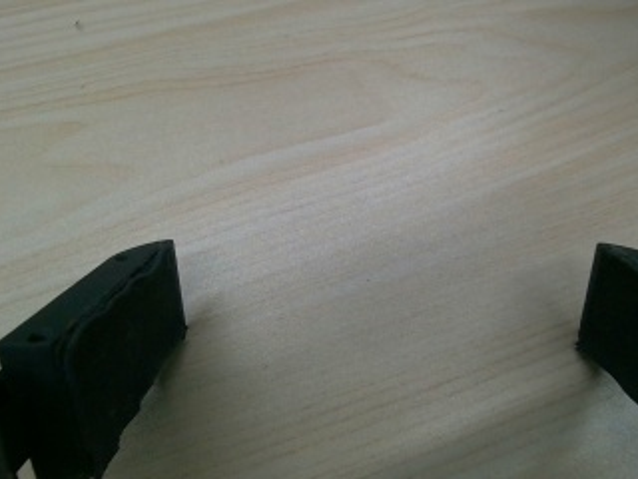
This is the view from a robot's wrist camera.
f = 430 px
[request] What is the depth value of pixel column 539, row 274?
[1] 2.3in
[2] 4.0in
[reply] 2
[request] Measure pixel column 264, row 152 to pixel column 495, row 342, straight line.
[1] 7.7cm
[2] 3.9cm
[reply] 1
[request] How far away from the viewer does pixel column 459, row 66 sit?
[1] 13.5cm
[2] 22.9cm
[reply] 1
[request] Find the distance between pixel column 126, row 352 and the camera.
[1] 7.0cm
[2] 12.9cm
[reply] 1
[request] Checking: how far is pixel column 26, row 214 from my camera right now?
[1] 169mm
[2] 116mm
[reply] 2
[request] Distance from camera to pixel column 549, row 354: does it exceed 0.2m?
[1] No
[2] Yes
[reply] 1
